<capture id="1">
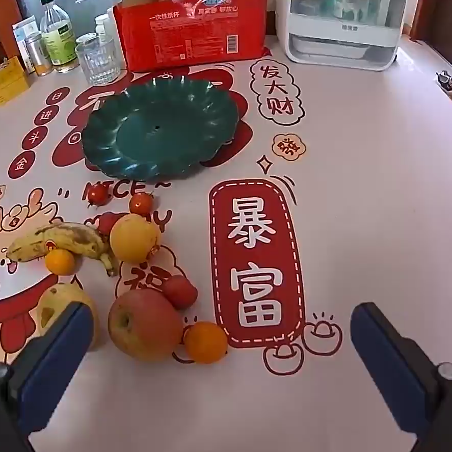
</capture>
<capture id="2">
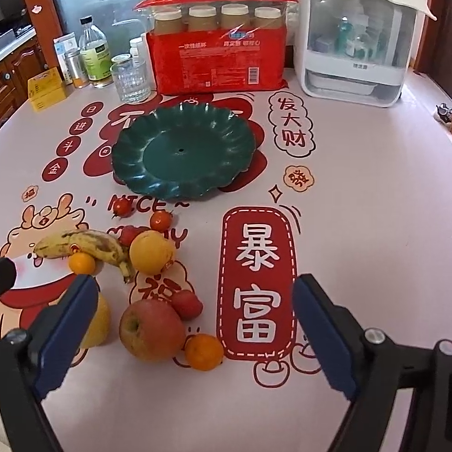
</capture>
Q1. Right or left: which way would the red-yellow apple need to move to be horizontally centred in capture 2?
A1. right

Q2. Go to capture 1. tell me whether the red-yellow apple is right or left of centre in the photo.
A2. left

